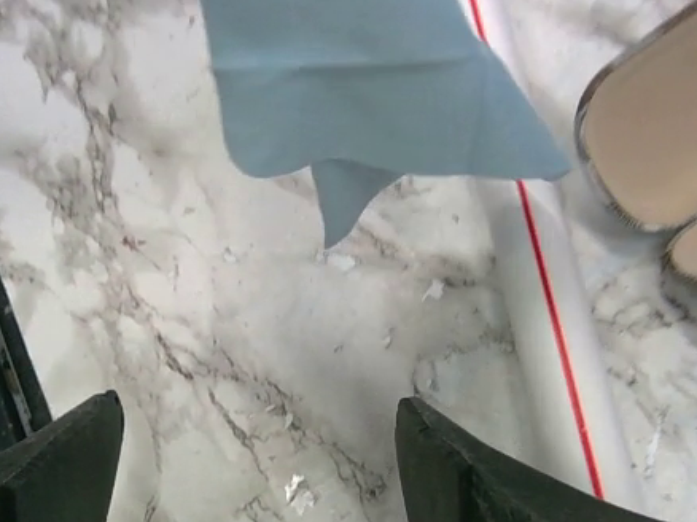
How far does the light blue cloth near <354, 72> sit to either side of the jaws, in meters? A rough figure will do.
It comes to 0.02 meters to the right.
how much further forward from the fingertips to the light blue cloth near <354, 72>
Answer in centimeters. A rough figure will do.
Roughly 5 centimeters ahead of the tips.
